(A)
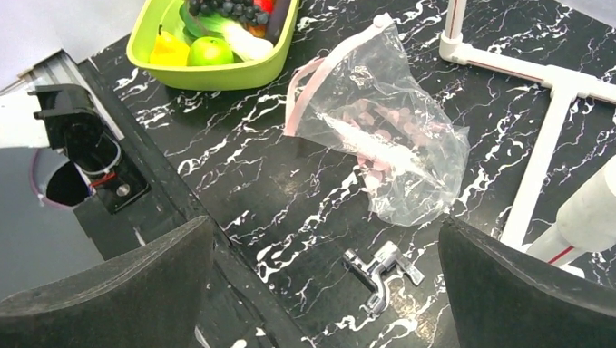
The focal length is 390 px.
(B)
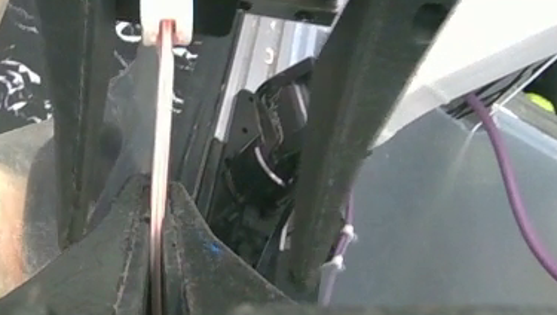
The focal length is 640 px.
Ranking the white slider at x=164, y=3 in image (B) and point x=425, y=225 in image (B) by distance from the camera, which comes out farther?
point x=425, y=225 in image (B)
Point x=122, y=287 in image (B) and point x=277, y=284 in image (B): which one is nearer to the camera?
point x=122, y=287 in image (B)
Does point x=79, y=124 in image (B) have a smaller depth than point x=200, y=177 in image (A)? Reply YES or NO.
YES
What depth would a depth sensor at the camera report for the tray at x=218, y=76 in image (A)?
64 cm
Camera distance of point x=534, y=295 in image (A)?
8 cm
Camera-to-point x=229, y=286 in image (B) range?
9 cm
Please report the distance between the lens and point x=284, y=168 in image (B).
50 cm
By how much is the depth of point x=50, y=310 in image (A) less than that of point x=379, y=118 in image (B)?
10 cm
